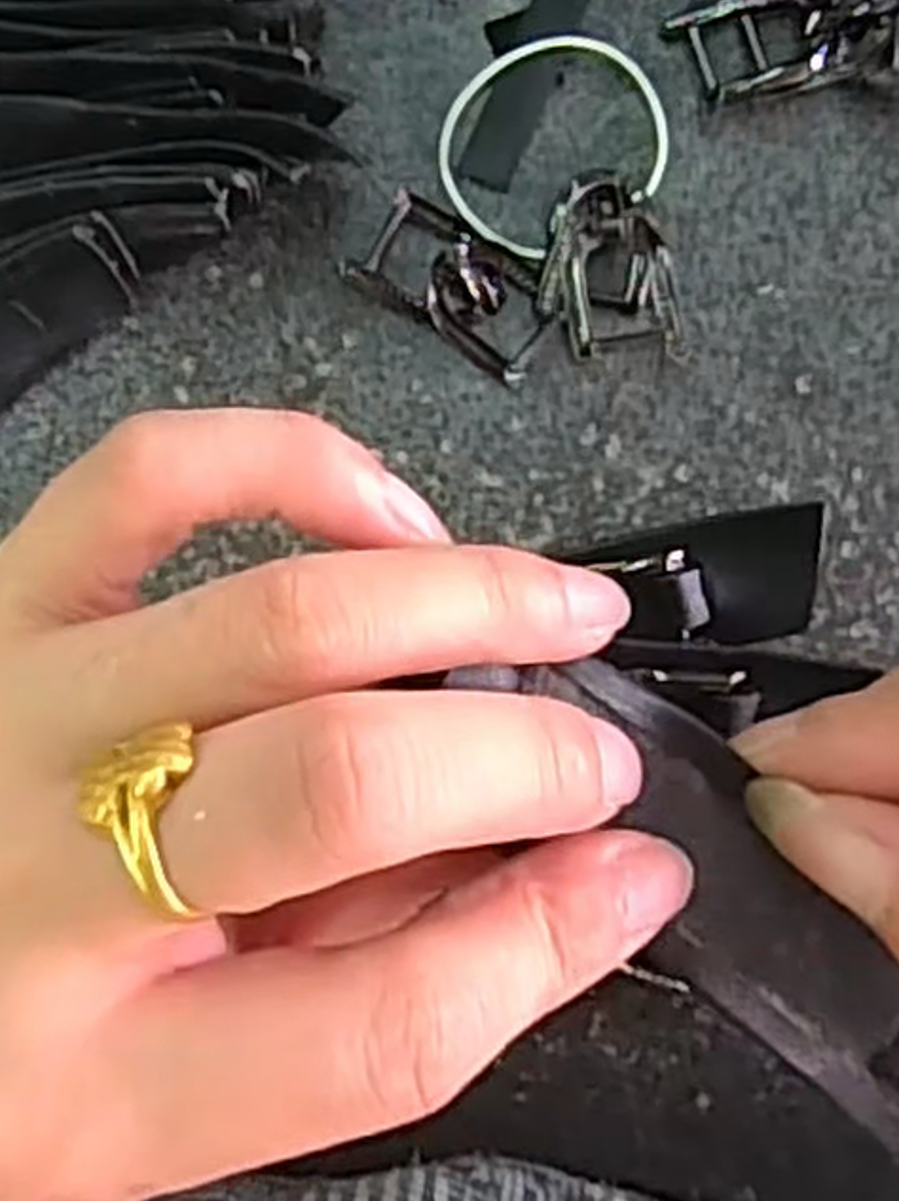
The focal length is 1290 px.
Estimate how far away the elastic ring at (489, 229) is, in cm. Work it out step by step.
Opposite edges: (446, 201), (651, 83)
Physical span ≈ 5.0 cm
Apparent span = √((651 - 446)² + (201 - 83)²) = 237 px
Depth = focal length · physical span / apparent span = 1290 · 5.0 / 237 = 27.2 cm
